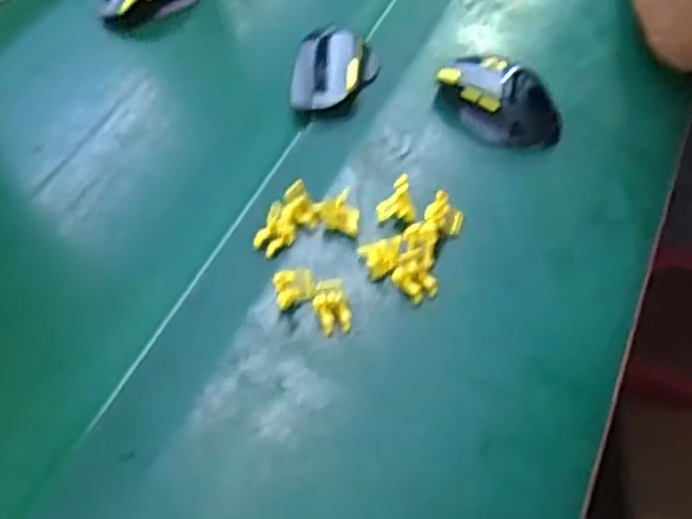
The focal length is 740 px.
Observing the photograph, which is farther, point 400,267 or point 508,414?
point 400,267

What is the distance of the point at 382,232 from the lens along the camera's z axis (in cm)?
57.7

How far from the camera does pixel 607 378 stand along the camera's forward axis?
1.589 ft

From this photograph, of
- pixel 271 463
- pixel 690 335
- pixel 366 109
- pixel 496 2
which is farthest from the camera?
pixel 690 335

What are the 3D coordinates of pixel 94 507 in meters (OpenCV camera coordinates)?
(-0.153, 0.151, 0.448)

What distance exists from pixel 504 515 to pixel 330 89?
1.208ft

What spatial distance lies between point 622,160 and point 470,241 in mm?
154

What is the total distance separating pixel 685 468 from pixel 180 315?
729 millimetres

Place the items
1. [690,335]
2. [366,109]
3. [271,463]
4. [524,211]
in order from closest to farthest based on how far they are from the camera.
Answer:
[271,463], [524,211], [366,109], [690,335]

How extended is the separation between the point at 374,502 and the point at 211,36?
0.504m

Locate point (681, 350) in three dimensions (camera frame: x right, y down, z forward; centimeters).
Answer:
(43.5, 11.8, 95.7)

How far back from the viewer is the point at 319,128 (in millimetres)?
638

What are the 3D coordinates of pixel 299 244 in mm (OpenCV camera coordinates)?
(-35, -12, 559)

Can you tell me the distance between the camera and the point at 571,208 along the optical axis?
0.570 metres

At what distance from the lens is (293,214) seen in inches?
22.07

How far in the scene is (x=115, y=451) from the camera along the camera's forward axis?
18.50 inches

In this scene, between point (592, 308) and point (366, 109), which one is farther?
point (366, 109)

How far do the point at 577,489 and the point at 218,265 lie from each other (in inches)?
11.55

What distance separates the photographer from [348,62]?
632 millimetres

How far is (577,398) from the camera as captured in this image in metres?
0.476

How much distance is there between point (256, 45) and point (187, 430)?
415 millimetres

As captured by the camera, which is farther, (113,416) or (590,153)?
(590,153)

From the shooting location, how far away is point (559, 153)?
1.996 feet
